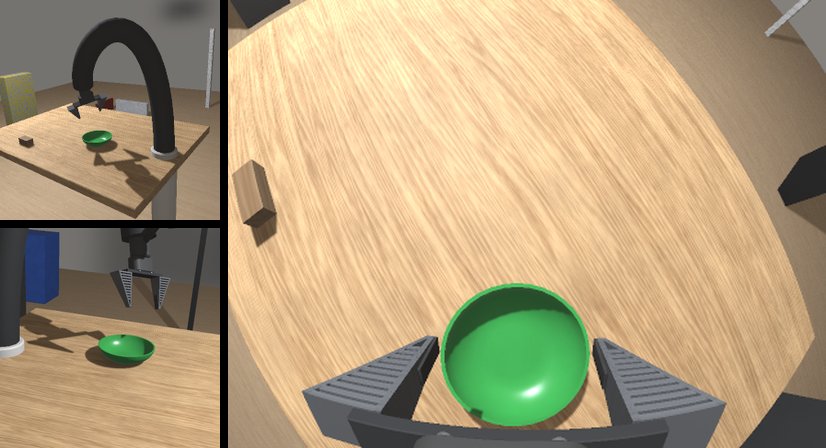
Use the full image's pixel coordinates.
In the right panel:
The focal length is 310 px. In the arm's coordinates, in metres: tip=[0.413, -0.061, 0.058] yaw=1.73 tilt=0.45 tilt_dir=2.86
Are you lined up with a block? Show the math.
Block: pixel (253, 195)
Spot straight below the gripper: (496, 323)
Gap right in the image ≈ -0.238 m
Gap up in the image ≈ 0.098 m
Image right, in the arm's axes = (cos(yaw), sin(yaw)) = (cos(1.73), sin(1.73)) = (-0.159, 0.987)
Image up, in the arm's axes = (-sin(yaw), cos(yaw)) = (-0.987, -0.159)
Move = gap right · image right + gap up · image up = -0.238 · (-0.159, 0.987) + 0.098 · (-0.987, -0.159) = (-0.059, -0.250) m
New position = tip + move = (0.413, -0.061) + (-0.059, -0.250) = (0.354, -0.311) m
Distance to move = √((-0.059)² + (-0.250)²) = 0.257 m
Lined up (within 0.02 m)? 0.257 ≥ 0.02, so no
